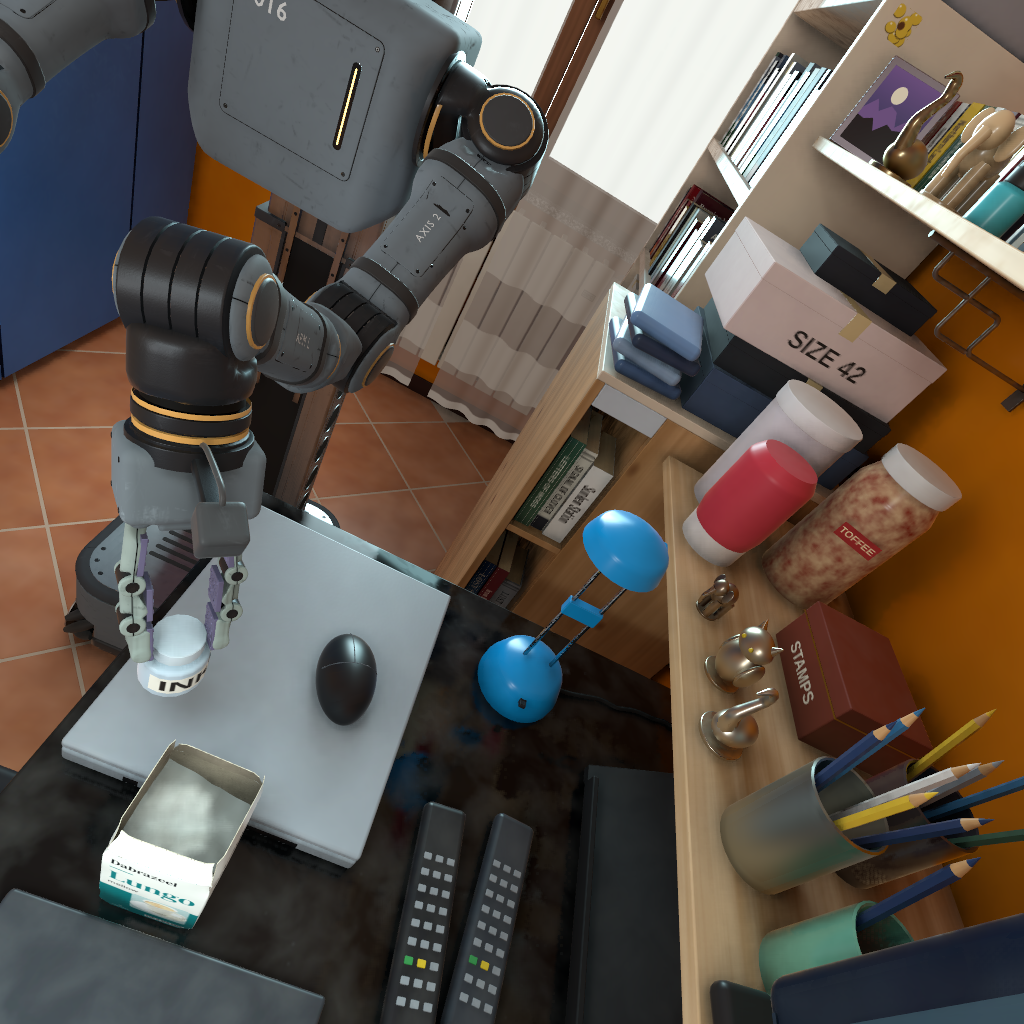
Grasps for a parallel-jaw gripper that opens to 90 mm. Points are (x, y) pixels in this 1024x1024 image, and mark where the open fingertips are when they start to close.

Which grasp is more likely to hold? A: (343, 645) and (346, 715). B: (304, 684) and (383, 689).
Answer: B

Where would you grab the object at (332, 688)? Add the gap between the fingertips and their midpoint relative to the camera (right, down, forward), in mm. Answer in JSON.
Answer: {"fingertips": [[305, 677], [381, 679]], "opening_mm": 80, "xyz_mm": [-176, 176, 640]}

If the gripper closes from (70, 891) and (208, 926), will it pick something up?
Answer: No

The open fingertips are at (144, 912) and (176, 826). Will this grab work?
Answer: Yes

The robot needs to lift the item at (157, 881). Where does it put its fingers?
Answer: [[89, 861], [234, 868]]

